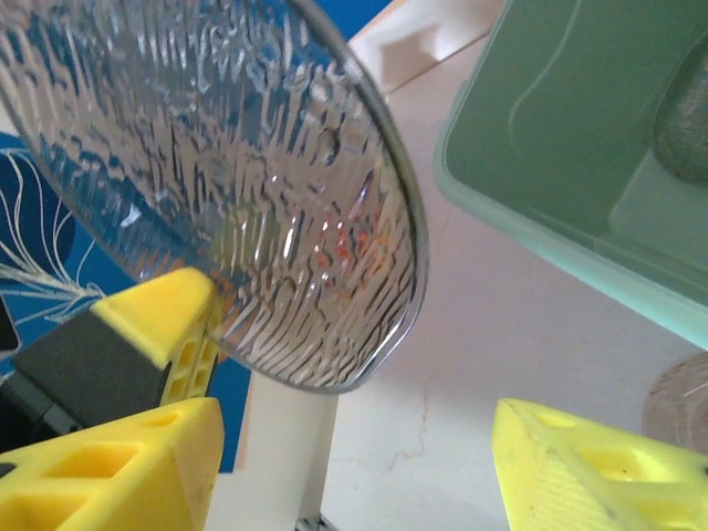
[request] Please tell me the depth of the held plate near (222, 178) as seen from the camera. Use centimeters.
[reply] 14.1
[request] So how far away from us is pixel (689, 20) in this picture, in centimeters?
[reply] 32.3
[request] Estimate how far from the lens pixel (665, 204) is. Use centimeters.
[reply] 34.9
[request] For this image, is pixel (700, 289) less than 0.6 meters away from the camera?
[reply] Yes
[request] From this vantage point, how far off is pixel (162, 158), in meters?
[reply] 0.149
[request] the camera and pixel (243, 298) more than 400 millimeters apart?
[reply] No
